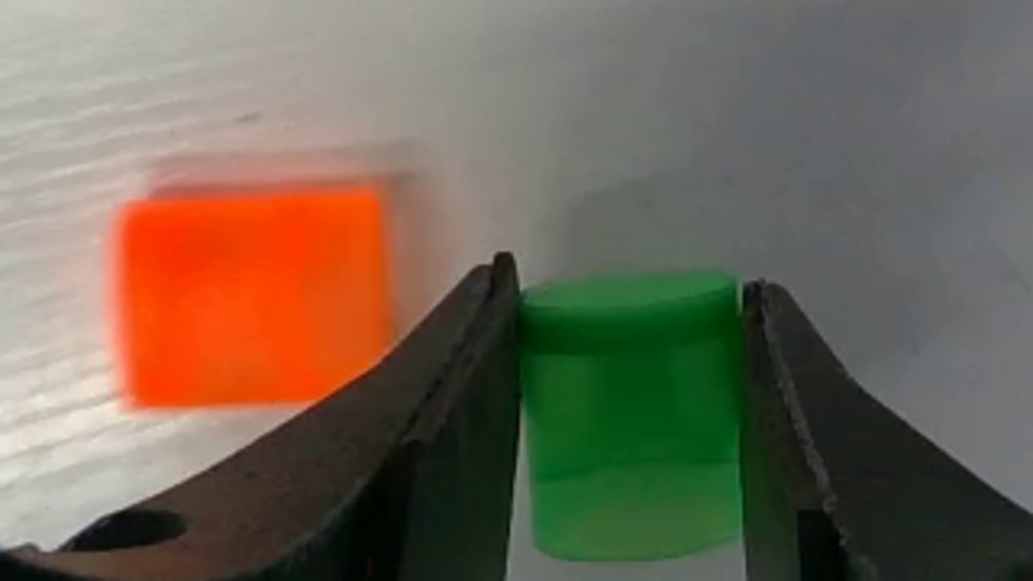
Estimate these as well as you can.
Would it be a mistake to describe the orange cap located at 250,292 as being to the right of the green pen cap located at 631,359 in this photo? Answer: Yes.
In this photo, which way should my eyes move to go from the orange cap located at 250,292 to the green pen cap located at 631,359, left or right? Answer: Right.
